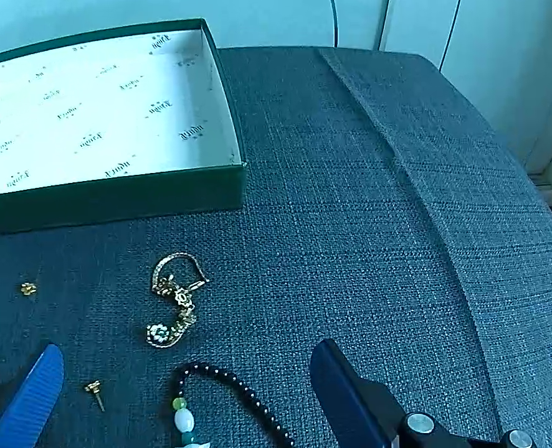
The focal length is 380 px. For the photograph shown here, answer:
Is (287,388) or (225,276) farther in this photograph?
(225,276)

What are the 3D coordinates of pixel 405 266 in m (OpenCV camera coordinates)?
(0.075, 0.023, 0.210)

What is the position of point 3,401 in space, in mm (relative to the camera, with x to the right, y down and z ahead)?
(-60, 41, 64)

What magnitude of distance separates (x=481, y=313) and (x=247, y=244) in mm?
144

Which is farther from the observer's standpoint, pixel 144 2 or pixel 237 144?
pixel 144 2

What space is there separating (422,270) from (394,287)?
0.080ft

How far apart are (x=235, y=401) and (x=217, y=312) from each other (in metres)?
0.044

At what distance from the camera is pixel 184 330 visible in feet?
0.545

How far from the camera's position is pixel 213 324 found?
173 mm

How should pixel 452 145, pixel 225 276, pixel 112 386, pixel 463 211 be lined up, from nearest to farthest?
1. pixel 112 386
2. pixel 225 276
3. pixel 463 211
4. pixel 452 145

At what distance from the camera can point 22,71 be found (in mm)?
293

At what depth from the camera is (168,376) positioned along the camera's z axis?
154 mm

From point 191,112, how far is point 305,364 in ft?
0.640

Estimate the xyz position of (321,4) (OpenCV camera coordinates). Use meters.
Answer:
(0.064, -0.247, 0.385)

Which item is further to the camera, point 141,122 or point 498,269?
point 141,122

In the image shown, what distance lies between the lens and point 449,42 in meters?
0.493

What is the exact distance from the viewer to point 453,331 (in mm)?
188

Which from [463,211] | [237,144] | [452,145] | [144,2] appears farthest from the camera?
[144,2]

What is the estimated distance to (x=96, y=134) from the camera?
249mm

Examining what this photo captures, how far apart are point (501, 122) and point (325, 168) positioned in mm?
614

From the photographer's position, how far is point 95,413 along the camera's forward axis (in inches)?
5.38

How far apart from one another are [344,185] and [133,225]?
0.436 ft

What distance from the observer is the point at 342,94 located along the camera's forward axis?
0.318 m
